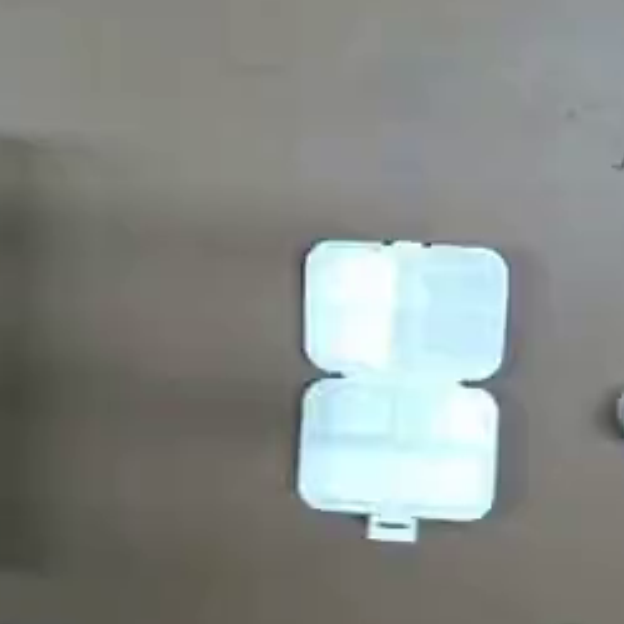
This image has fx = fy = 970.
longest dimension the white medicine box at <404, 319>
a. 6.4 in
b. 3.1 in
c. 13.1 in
a. 6.4 in
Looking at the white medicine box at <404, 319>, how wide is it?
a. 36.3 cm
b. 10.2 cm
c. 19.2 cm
b. 10.2 cm
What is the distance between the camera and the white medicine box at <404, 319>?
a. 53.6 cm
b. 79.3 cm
a. 53.6 cm
